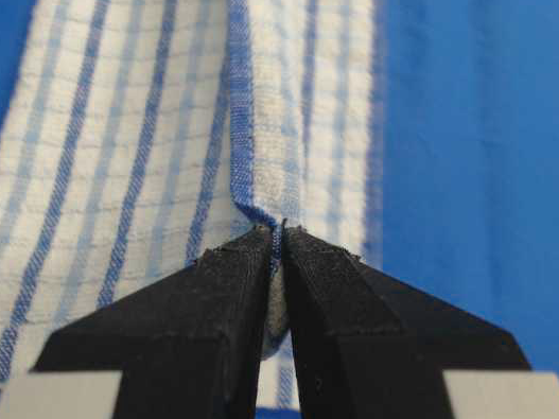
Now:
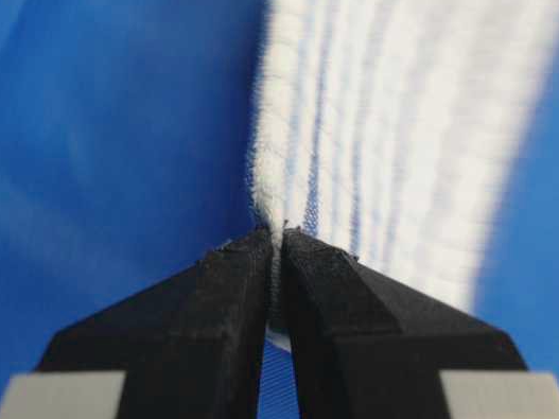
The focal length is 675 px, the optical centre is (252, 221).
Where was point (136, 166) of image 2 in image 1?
out of view
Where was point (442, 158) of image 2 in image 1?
[213, 94]
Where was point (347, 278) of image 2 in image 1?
on the gripper
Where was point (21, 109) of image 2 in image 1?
out of view
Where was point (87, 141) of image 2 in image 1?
out of view
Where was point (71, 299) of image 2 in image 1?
out of view
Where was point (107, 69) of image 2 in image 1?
out of view
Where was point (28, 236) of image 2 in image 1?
out of view
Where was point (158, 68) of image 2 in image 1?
out of view
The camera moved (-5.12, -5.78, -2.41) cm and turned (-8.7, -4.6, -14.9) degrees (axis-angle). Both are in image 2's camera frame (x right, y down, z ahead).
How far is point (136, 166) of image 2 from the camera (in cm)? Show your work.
Match in image 1: out of view, so can't triangulate
Depth ≈ 25.9 cm
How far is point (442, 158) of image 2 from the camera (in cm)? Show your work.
Match in image 1: (213, 94)
Lens distortion: small
Corrected for the turn = (213, 94) rotated by (8.7, 4.6, 14.9) degrees = (315, -14)
Disparity in y = -14 − 158 = -172 px
Pixels from centre = -14 − 221 = -235 px
Depth = (focal length × move down − pixels from centre × move ahead) ÷ disparity = (675 × (-5.78) − (-235) × (-2.41)) ÷ (-172) = (-3901.5 − 566.35) ÷ (-172) = -4467.85 ÷ (-172) = 26.0 cm
